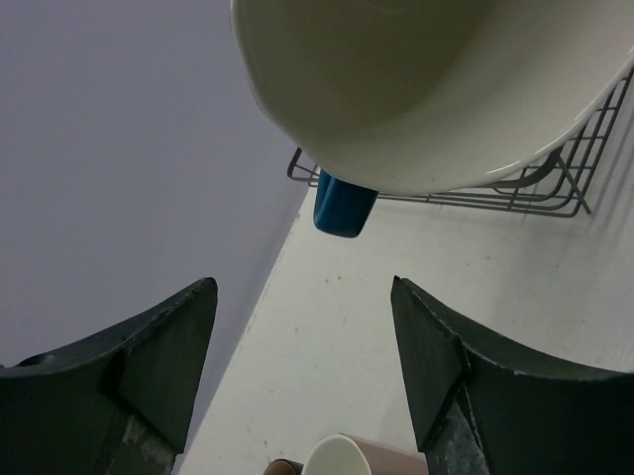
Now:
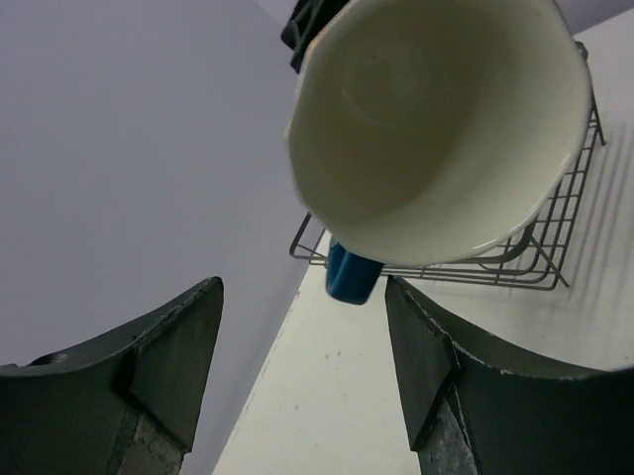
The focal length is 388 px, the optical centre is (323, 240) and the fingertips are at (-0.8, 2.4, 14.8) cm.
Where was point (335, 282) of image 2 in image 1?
[319, 213]
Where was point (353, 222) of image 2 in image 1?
[333, 136]
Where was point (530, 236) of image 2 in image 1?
[558, 156]
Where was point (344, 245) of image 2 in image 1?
[326, 169]
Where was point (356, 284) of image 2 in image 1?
[345, 215]
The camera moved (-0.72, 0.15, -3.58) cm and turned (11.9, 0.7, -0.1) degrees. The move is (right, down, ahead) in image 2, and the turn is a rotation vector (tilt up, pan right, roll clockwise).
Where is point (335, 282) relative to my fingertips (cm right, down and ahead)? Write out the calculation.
In image 1: (319, 213)
Lens distortion: small
Corrected for the turn = (319, 213) rotated by (-11.9, -0.7, 0.1) degrees = (314, 294)
Shift in x = 314 - 335 = -21 px
Pixels from centre = 314 - 323 = -9 px
Depth = (focal length · move right - pixels from centre · move ahead) / shift = (388 · (-0.72) - (-9) · (-3.58)) / (-21) = (-279.36 - 32.22) / (-21) = -311.58 / (-21) = 14.8 cm
Right of the camera = (x - centre x) · depth / focal length = (335 - 323) · 14.8 / 388 = 0.5 cm
Down from the camera = (y - centre y) · depth / focal length = (282 - 240) · 14.8 / 388 = 1.6 cm
Offset = (right, down, depth) - fingertips = (0.5, 1.6, 14.8) - (-0.8, 2.4, 14.8) = (1.3, -0.8, 0.0) cm
Between the fingers? maybe
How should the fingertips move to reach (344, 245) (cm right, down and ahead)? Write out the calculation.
In image 1: (326, 169)
Lens distortion: small
Corrected for the turn = (326, 169) rotated by (-11.9, -0.7, 0.1) degrees = (321, 250)
Shift in x = 321 - 344 = -23 px
Pixels from centre = 321 - 323 = -2 px
Depth = (focal length · move right - pixels from centre · move ahead) / shift = (388 · (-0.72) - (-2) · (-3.58)) / (-23) = (-279.36 - 7.16) / (-23) = -286.52 / (-23) = 12.5 cm
Right of the camera = (x - centre x) · depth / focal length = (344 - 323) · 12.5 / 388 = 0.7 cm
Down from the camera = (y - centre y) · depth / focal length = (245 - 240) · 12.5 / 388 = 0.2 cm
Offset = (right, down, depth) - fingertips = (0.7, 0.2, 12.5) - (-0.8, 2.4, 14.8) = (1.5, -2.2, -2.3) cm
Between the fingers? no
